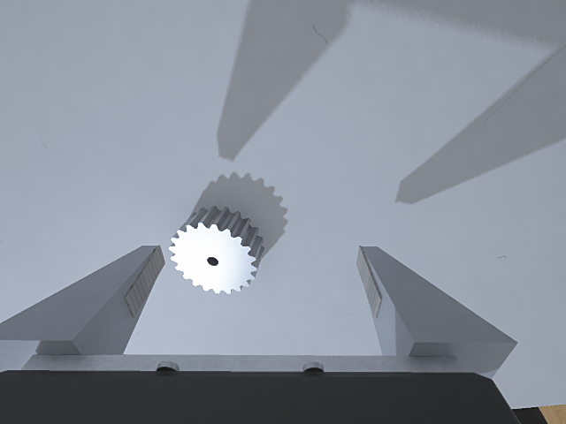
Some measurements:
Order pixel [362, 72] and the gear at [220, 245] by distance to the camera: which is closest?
Pixel [362, 72] and the gear at [220, 245] differ in depth, and the closer of them is pixel [362, 72].
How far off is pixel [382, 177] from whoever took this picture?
The camera depth at pixel [382, 177] is 0.114 m.
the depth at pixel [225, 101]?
The camera is separated from pixel [225, 101] by 0.108 m.
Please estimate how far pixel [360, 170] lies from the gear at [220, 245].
Straight-line distance, pixel [360, 170] to the gear at [220, 245]: 0.071 m.
